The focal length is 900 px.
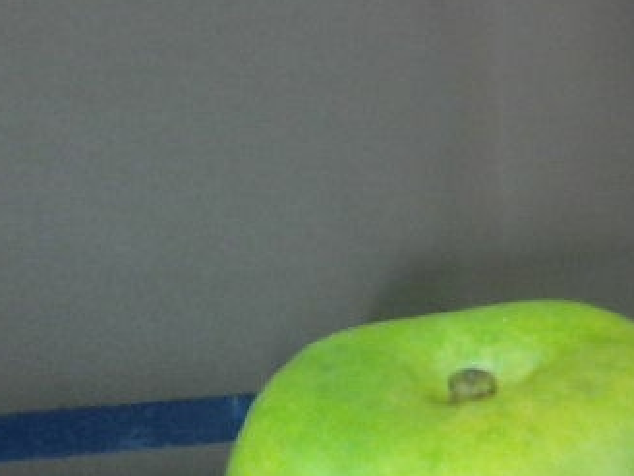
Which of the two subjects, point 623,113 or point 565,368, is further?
point 623,113

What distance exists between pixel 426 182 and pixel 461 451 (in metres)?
0.072

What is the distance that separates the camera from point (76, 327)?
0.194m

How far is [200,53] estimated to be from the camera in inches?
7.45

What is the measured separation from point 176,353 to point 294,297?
0.089 ft

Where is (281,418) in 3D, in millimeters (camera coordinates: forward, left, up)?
(145, 5, -29)

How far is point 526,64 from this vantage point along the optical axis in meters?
0.185

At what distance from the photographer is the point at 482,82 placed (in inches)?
7.32

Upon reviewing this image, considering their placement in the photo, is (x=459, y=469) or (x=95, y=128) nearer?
(x=459, y=469)

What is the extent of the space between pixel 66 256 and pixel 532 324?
99 millimetres

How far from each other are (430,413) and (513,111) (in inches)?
3.02

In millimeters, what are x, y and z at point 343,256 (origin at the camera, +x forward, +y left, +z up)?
(190, -6, -4)

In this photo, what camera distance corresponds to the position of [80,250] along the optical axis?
0.193 meters

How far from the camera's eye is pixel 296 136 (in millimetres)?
189

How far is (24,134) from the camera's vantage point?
0.632 feet

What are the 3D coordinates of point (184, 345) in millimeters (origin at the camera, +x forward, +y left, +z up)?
(193, 27, -22)

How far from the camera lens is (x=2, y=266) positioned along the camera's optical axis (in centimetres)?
19.4

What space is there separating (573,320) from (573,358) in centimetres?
1.2

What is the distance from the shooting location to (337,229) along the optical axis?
19.0 centimetres

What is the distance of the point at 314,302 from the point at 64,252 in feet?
0.173
